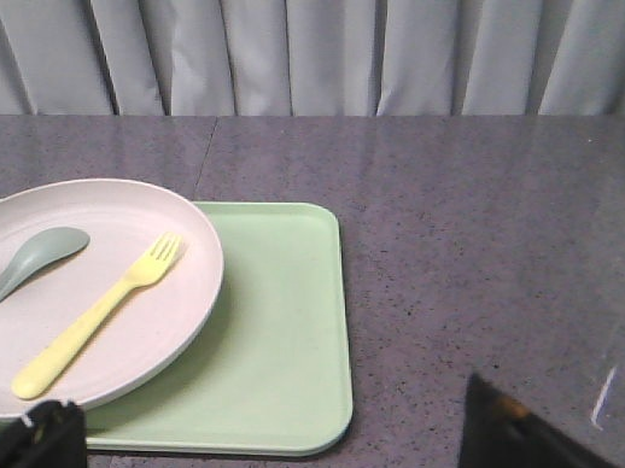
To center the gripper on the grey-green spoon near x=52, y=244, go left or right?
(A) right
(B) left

B

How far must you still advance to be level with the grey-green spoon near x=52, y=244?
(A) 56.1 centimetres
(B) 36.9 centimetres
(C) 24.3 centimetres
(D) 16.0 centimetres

B

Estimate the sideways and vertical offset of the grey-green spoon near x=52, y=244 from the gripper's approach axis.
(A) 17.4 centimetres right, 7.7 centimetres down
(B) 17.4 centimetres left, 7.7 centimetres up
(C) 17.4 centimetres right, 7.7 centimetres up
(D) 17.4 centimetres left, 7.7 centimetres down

D

